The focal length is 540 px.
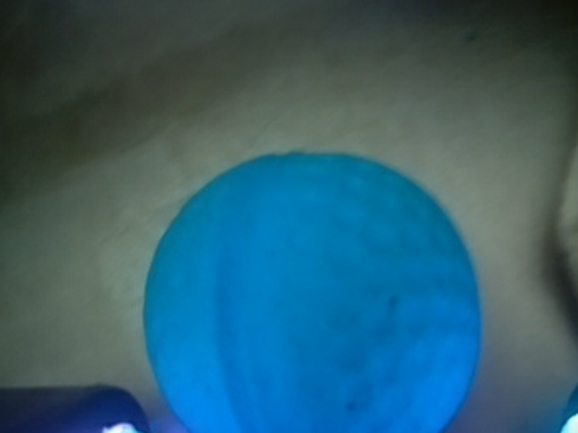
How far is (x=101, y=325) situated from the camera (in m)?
0.084

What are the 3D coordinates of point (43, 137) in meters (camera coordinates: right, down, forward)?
(-0.038, -0.012, 0.086)

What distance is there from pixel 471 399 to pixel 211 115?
6.1 centimetres

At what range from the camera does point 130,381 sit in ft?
0.269

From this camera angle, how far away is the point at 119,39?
0.271ft

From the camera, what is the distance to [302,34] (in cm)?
8.8

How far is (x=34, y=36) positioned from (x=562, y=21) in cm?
8.4

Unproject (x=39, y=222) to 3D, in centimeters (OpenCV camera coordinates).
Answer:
(-4.0, 0.1, 8.7)

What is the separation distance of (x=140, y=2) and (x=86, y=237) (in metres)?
0.037

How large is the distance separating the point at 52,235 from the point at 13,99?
0.070 feet

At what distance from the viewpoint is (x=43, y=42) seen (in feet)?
0.262

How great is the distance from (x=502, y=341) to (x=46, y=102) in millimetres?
79

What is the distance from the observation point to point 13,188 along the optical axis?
8.7 cm

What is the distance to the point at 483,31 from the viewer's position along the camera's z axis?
0.089m

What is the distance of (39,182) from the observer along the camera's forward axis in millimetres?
87

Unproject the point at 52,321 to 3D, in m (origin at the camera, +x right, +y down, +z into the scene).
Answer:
(-0.037, 0.016, 0.085)

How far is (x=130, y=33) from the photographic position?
0.083 meters
